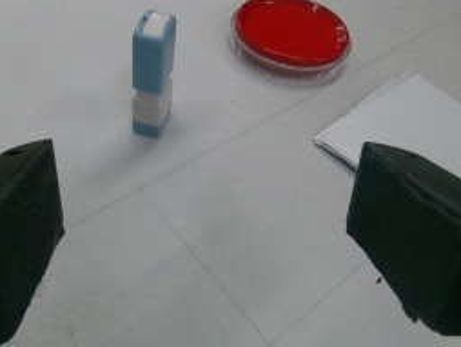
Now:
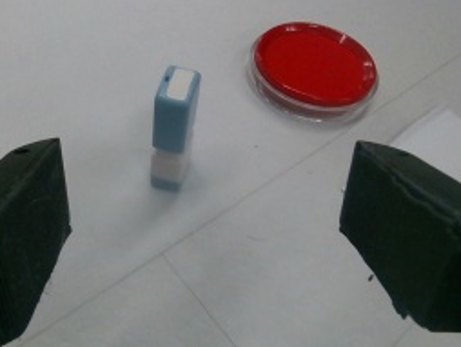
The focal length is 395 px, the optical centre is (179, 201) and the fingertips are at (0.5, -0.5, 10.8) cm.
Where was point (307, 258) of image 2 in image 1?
[279, 197]
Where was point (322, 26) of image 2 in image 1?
out of view
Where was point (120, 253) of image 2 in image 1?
[102, 187]
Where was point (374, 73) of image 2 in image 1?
[347, 36]
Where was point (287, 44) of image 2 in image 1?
[265, 13]
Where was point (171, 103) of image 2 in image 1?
[147, 40]
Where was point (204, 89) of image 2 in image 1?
[186, 52]
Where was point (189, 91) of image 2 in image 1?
[164, 30]
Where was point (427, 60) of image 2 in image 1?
[400, 31]
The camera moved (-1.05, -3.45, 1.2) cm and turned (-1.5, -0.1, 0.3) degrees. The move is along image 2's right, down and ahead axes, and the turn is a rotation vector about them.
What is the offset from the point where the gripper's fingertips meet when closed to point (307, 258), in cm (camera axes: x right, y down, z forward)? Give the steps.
Same point in image 1: (279, 197)
Lens distortion: small
Corrected for the turn = (279, 197) rotated by (1.5, 0.1, -0.3) degrees = (280, 186)
Parallax in y = 186 − 258 = -72 px
Pixels from centre = 186 − 201 = -15 px
Depth = (focal length × move down − pixels from centre × move ahead) ÷ parallax = (395 × (-3.45) − (-15) × 1.2) ÷ (-72) = (-1362.75 − (-18)) ÷ (-72) = -1344.75 ÷ (-72) = 18.7 cm
Right of the camera = (x − centre x) × depth ÷ focal length = (307 − 179) × 18.7 ÷ 395 = 6.1 cm
Down from the camera = (y − centre y) × depth ÷ focal length = (258 − 201) × 18.7 ÷ 395 = 2.7 cm
Offset = (right, down, depth) − fingertips = (6.1, 2.7, 18.7) − (0.5, -0.5, 10.8) = (5.6, 3.2, 7.9) cm
Between the fingers? no
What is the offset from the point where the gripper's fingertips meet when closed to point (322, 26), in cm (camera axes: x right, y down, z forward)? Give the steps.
Same point in image 1: out of view, so can't triangulate
Estimated depth ≈ 25.8 cm
Right of the camera = (x − centre x) × depth ÷ focal length = (322 − 179) × 25.8 ÷ 395 = 9.3 cm
Down from the camera = (y − centre y) × depth ÷ focal length = (26 − 201) × 25.8 ÷ 395 = -11.4 cm
Offset = (right, down, depth) − fingertips = (9.3, -11.4, 25.8) − (0.5, -0.5, 10.8) = (8.8, -10.9, 15.0) cm
Between the fingers? no
